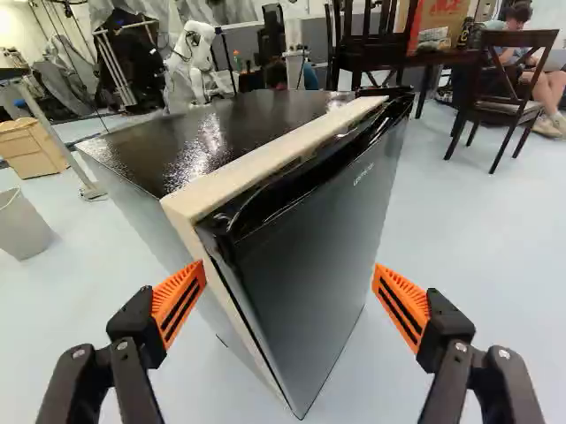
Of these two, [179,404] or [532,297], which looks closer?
[179,404]

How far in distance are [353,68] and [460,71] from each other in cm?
212.5

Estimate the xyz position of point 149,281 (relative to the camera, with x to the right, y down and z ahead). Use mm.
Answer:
(-718, 312, 1068)

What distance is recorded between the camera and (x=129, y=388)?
8.4cm

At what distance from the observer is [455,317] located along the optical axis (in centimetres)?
11.3

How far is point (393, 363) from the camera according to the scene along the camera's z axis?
28.03 inches

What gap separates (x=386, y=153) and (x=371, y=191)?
0.07 m

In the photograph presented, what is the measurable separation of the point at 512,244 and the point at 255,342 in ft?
4.75

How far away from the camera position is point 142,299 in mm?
122

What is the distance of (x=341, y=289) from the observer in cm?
44.4

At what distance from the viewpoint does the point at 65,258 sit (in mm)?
1262

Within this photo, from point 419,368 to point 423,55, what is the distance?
2270 millimetres

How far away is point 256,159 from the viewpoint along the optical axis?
230mm

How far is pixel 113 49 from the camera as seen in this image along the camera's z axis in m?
3.67

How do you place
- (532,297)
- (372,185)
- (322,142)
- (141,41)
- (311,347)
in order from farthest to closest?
1. (141,41)
2. (532,297)
3. (311,347)
4. (372,185)
5. (322,142)

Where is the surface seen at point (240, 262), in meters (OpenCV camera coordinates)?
(-0.041, 0.034, 0.169)

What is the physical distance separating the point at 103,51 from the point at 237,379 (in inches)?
214.71

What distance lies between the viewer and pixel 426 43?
175.9 cm

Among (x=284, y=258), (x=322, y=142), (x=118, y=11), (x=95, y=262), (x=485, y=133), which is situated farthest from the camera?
(x=118, y=11)

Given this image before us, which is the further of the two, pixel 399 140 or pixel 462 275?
pixel 462 275

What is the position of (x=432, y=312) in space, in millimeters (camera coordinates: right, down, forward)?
(78, 51, 115)

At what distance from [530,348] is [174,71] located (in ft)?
9.62

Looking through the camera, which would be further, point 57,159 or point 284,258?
point 57,159
